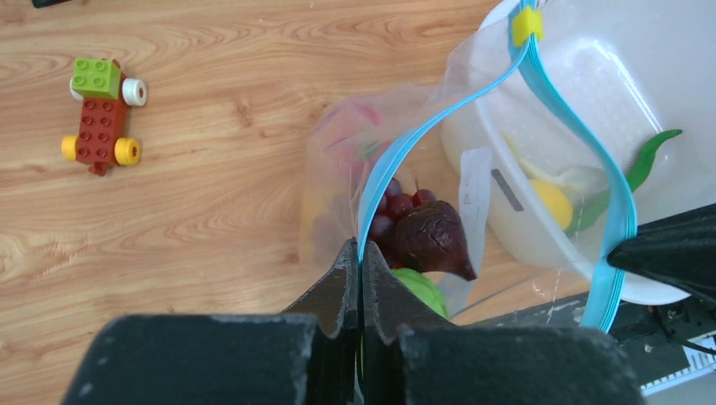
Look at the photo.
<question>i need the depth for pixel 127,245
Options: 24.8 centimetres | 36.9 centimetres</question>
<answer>36.9 centimetres</answer>
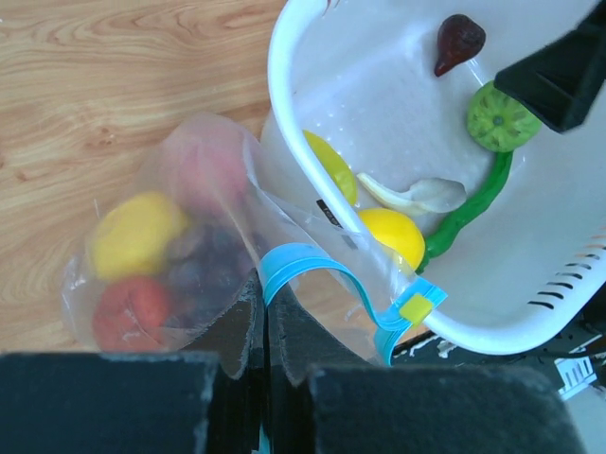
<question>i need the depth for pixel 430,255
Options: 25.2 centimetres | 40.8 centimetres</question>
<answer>40.8 centimetres</answer>
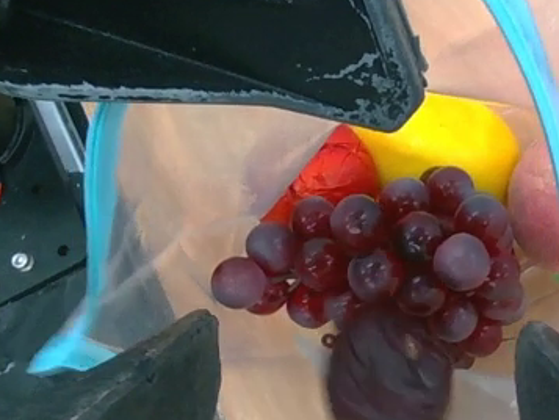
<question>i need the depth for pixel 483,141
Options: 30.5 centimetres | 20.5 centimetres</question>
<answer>30.5 centimetres</answer>
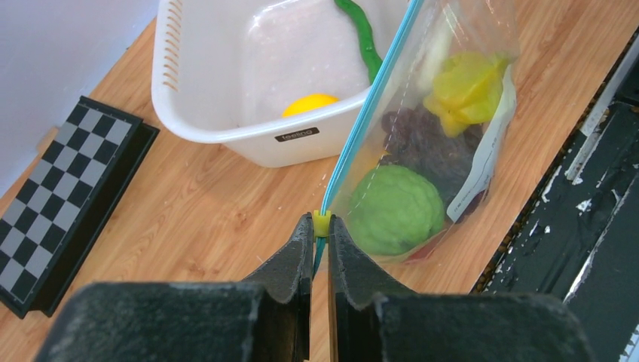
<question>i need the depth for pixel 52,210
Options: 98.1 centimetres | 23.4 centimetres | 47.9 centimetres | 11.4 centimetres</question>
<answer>47.9 centimetres</answer>
